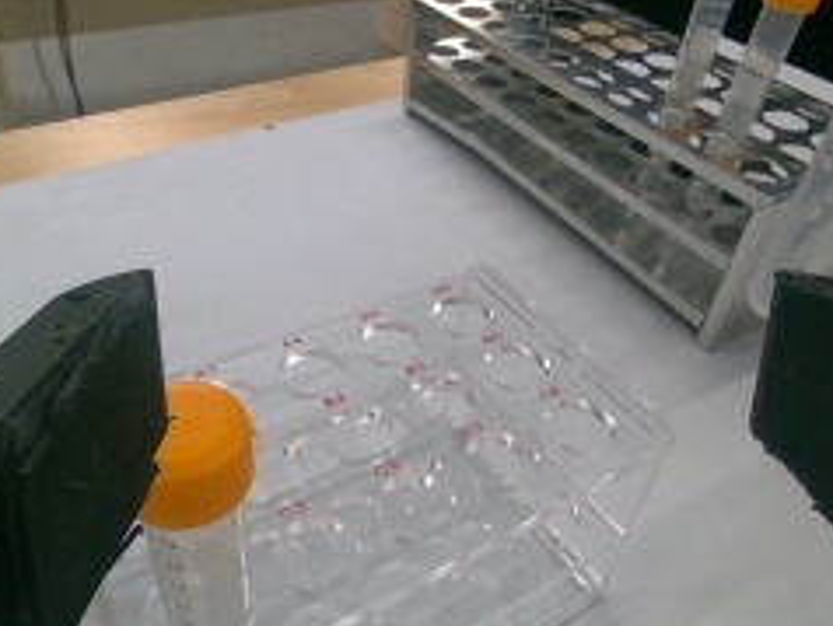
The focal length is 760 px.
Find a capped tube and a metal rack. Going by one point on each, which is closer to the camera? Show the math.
Capped tube: at (197, 557), depth: about 11.7 cm
Metal rack: at (586, 145), depth: about 35.3 cm
Depths: 11.7 < 35.3
Answer: capped tube
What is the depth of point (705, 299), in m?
0.307
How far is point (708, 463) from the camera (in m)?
0.267
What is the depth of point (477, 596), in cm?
18.5
